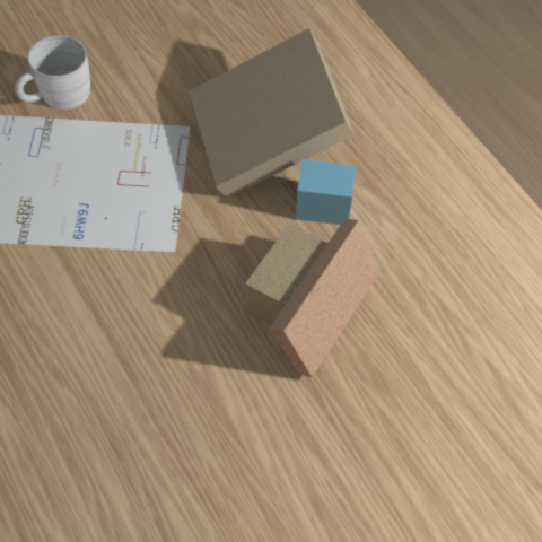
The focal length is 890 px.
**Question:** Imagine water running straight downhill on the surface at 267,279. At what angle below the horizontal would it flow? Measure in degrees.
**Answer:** 0

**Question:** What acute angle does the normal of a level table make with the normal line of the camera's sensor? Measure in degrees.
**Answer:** 31

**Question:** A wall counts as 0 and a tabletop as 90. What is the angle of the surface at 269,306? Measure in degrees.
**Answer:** 0

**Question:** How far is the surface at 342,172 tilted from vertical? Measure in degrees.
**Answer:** 90

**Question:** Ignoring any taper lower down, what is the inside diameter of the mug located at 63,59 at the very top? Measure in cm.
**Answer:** 7.4

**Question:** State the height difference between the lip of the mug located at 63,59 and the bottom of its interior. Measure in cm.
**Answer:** 6.5

